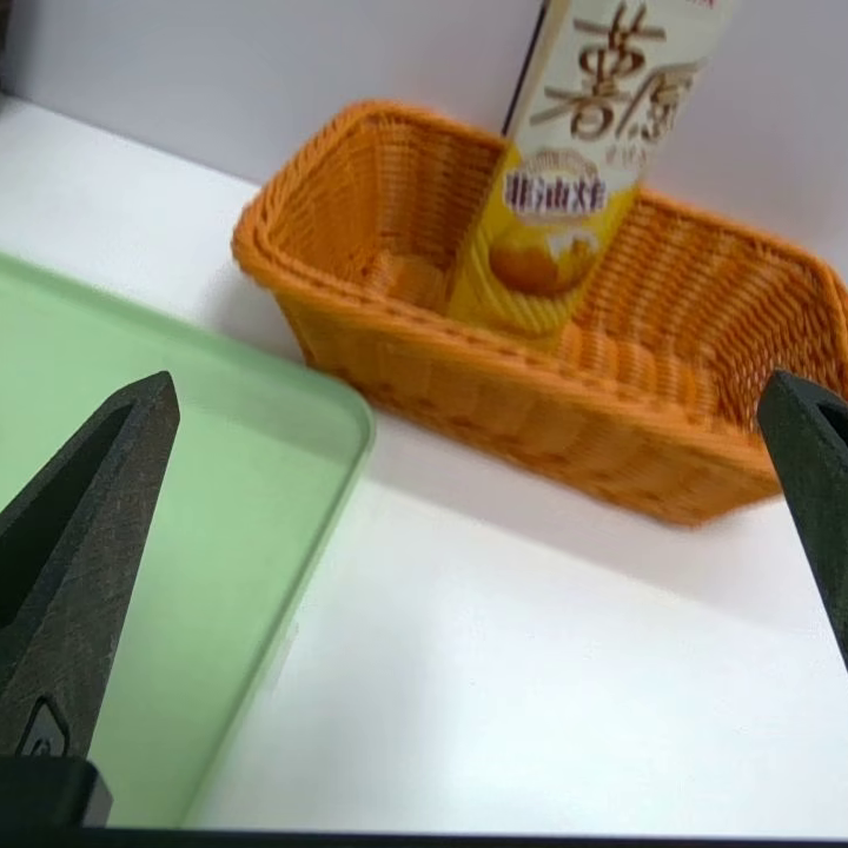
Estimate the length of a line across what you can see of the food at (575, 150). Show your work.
True size: about 5.6 cm
Opposite edges: (514, 121), (637, 179)
Apparent size = sqrt((637 - 514)^2 + (179 - 121)^2) = 136 px
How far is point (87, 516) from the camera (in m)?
0.086
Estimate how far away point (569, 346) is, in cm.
45.1
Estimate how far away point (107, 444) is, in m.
0.100
